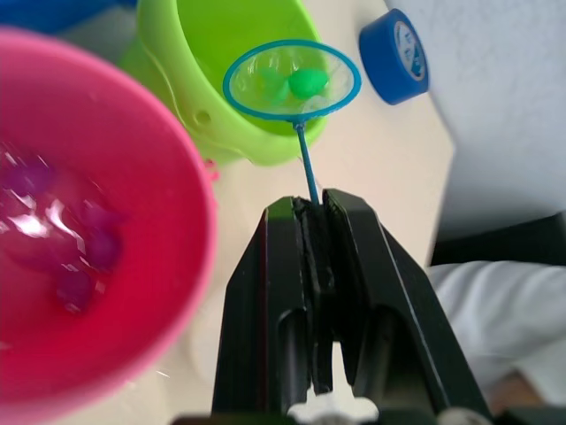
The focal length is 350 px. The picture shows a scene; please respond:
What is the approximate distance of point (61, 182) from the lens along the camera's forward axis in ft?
0.550

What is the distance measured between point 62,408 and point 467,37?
0.698 meters

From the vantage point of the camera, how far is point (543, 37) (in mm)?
538

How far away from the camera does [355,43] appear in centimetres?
47.6

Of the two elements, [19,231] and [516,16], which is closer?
[19,231]

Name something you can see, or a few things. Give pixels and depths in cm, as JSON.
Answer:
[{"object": "green fish", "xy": [306, 83], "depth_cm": 18.2}]

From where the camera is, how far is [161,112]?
14.0cm

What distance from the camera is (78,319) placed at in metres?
0.160

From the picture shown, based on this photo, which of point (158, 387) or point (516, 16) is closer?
point (158, 387)

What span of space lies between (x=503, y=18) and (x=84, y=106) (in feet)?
2.112

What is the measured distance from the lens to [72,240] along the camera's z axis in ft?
0.553

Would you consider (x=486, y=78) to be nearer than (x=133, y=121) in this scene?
No

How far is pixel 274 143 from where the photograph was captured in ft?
0.552

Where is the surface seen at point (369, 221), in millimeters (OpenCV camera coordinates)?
(17, 2, 70)

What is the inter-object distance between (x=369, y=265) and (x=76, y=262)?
0.520 ft

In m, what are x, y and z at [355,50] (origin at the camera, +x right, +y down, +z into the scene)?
(0.098, -0.219, 0.470)

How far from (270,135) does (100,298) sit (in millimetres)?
114

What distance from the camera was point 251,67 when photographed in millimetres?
182
